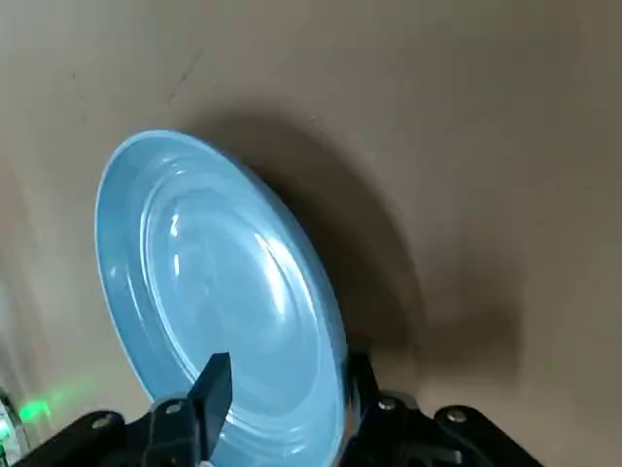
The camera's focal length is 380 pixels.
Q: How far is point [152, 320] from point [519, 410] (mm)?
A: about 215 mm
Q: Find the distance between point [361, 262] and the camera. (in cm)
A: about 14.8 cm
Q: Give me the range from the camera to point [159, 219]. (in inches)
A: about 8.6 in
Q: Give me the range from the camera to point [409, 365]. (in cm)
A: about 14.6 cm
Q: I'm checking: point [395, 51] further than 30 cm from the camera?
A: no
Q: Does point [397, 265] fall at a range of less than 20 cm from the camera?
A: yes
